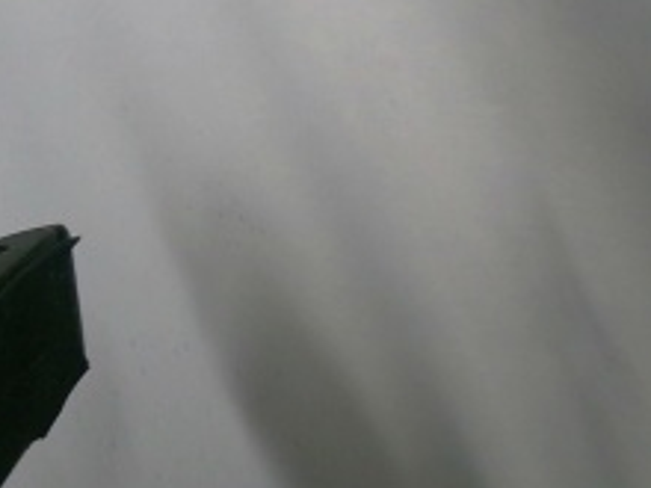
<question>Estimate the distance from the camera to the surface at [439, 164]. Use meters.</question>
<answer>Its depth is about 0.125 m.</answer>
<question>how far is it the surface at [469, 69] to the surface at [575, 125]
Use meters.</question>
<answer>0.023 m</answer>
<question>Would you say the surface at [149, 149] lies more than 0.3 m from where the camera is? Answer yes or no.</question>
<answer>No.</answer>
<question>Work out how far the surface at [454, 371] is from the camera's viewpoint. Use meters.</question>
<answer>It's roughly 0.125 m from the lens.</answer>
